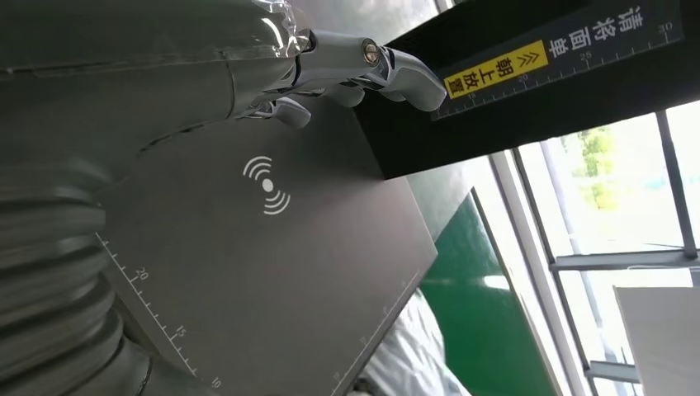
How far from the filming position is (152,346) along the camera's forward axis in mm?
233

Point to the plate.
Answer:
(273,281)

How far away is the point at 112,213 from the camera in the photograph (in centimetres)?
23.1

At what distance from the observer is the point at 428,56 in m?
0.373

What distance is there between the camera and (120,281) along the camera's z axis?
8.92 inches
